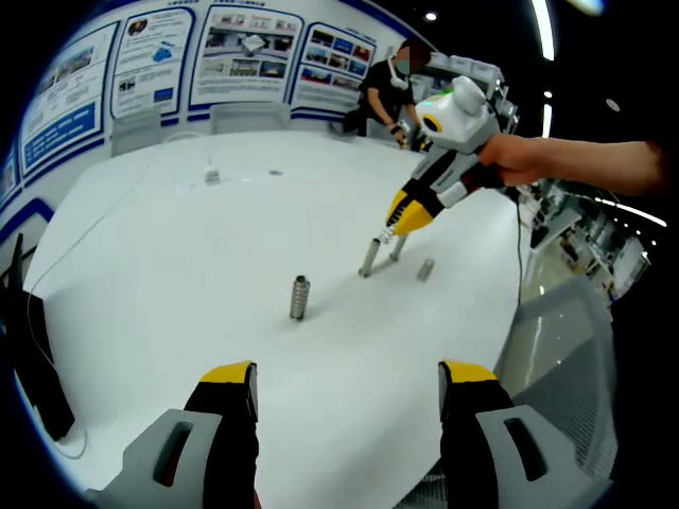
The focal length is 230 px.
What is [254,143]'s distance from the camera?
71.7 cm

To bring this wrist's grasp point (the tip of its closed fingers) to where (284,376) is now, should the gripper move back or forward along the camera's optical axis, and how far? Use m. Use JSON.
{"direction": "forward", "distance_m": 0.066}

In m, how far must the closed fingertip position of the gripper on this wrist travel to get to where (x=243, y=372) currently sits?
0.06

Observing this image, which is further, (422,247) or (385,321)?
(422,247)

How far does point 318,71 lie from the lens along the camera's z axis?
174.5 cm

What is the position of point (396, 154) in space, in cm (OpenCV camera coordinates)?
(28.5, -57.8, 111.7)

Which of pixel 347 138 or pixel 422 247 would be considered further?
pixel 347 138

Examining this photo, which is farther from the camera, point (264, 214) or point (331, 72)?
point (331, 72)

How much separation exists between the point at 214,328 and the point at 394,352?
0.19m

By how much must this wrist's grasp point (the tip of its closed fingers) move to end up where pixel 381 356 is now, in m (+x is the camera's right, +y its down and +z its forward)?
(0.036, 0.044, 0.105)

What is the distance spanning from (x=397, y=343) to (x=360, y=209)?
303 mm

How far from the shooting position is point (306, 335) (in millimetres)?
221

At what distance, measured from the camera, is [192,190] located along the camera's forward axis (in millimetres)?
380

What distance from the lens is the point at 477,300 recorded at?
0.33 metres

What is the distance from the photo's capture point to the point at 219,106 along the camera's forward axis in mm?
723

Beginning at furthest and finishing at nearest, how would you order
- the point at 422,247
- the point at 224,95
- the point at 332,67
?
the point at 332,67 > the point at 224,95 > the point at 422,247

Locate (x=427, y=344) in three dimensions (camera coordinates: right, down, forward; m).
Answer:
(0.099, 0.101, 0.245)

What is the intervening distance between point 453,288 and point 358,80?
2.81 meters

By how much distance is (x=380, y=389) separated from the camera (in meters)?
0.19

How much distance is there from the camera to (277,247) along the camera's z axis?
31.3 cm

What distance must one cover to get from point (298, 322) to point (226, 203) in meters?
0.28

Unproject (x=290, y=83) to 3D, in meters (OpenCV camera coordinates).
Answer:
(-0.537, -1.755, 1.683)

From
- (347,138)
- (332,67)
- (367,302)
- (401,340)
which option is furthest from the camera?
(332,67)

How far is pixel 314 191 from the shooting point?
0.48m

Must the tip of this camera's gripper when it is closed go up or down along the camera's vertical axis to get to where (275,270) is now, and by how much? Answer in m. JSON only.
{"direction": "up", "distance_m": 0.044}

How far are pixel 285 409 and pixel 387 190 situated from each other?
57.4cm

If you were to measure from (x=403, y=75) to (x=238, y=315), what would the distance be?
5.639ft
